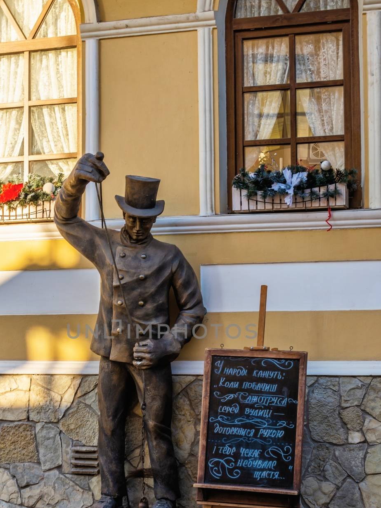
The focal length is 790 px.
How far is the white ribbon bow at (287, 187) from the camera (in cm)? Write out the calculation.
Edges: (306, 171), (287, 205)
Actual span ≈ 27.8 cm
Apparent span = sqrt((306 - 287)^2 + (205 - 171)^2) = 39 px
Distance from the camera = focal length * actual span / apparent span = 790 * 27.8 / 39 = 563.1 cm
